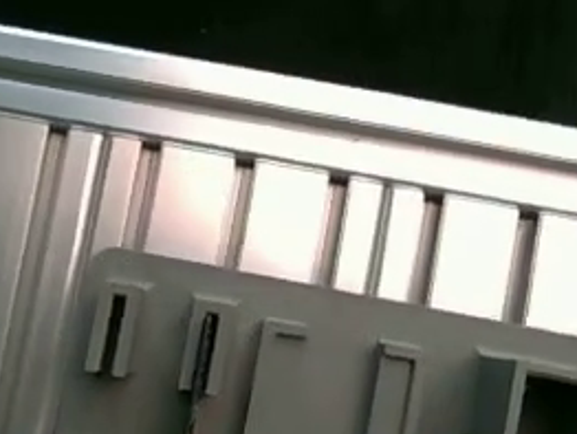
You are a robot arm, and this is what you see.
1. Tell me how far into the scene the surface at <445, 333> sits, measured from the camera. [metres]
0.362 metres
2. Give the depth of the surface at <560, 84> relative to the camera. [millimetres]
1248 millimetres
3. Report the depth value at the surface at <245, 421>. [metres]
0.342 metres
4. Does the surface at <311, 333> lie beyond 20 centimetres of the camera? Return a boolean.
true
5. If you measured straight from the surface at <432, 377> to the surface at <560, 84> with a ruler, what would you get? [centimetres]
97.0 centimetres
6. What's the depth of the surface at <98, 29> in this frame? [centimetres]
116.5 centimetres
